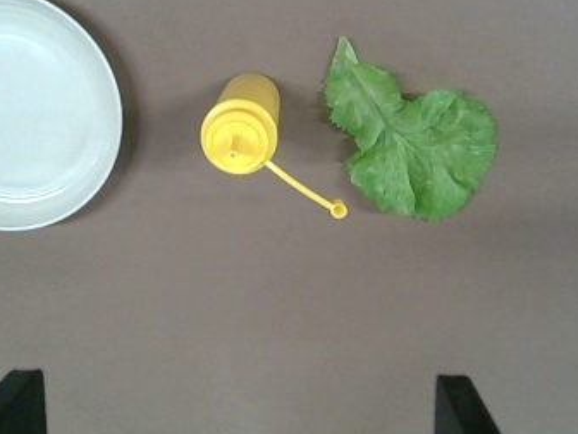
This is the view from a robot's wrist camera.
- Starting at the lettuce in the picture, which direction, left or right, leads horizontally to the bottle at (x=241, y=126)?
a) right
b) left
- b
- Tapping the bottle at (x=241, y=126) on its left side as the camera sees it: will that move the bottle at (x=241, y=126) away from the lettuce?
a) no
b) yes
- a
